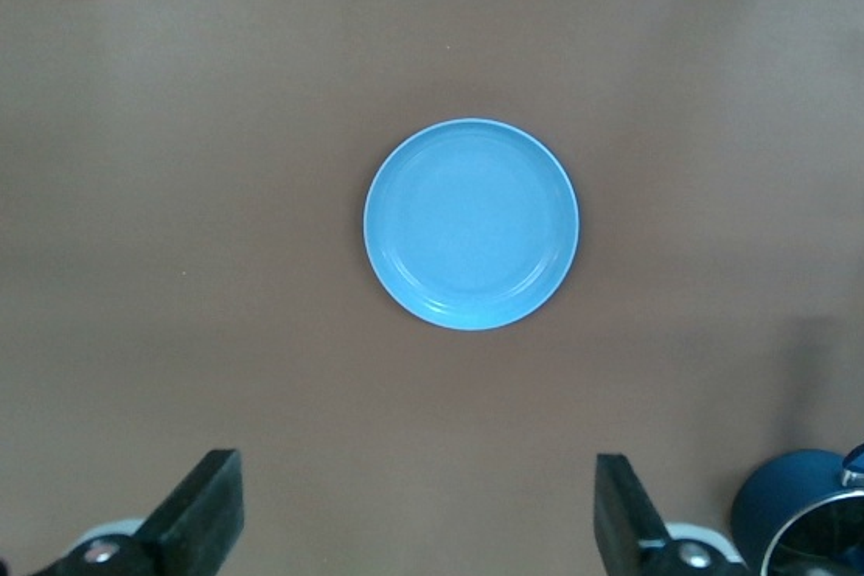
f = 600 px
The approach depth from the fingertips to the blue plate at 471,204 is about 0.41 meters.
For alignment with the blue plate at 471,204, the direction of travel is right.
